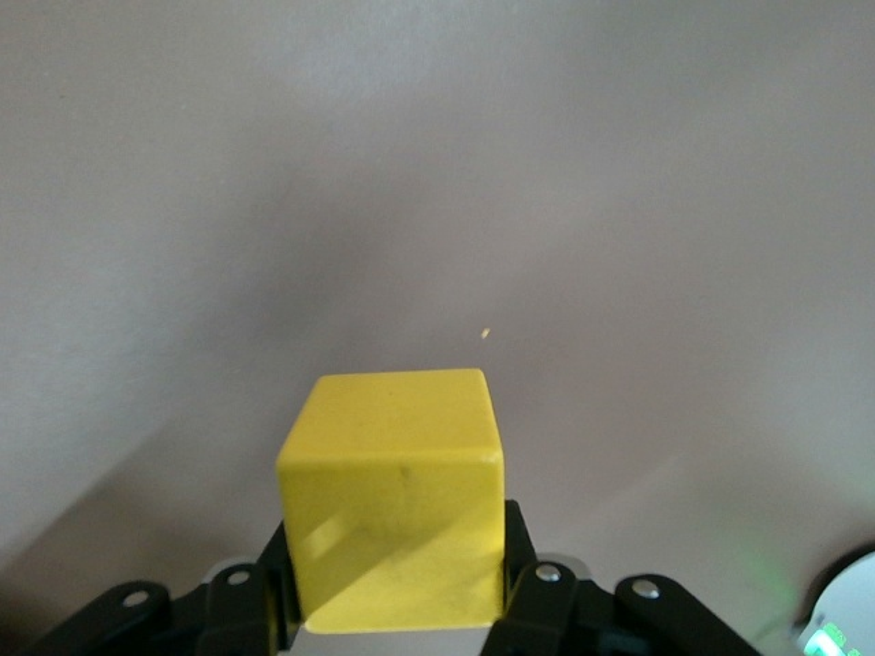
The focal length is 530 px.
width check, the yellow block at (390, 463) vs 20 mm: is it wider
yep
